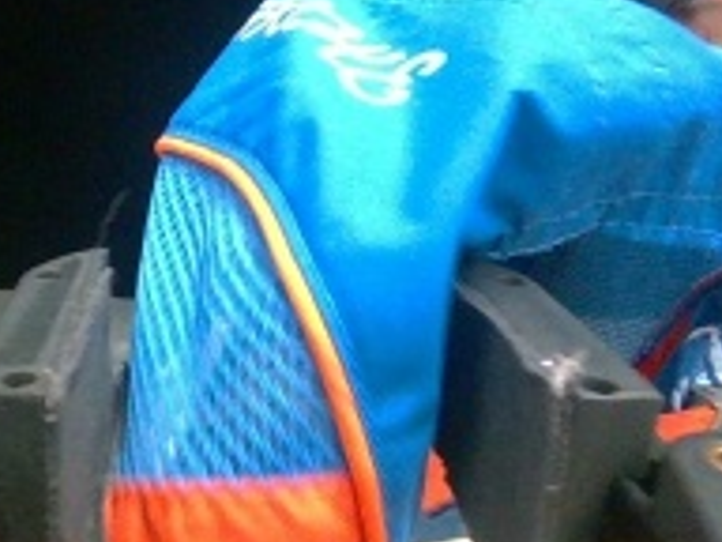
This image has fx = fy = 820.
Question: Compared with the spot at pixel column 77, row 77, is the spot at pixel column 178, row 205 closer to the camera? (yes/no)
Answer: Yes.

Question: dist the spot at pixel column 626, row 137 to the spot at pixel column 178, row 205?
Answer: Just about 5.3 cm.

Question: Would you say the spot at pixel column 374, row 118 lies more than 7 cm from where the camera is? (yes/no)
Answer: Yes.

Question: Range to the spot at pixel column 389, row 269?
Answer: The depth is 9.2 cm.

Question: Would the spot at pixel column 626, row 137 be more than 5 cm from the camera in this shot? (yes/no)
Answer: Yes.

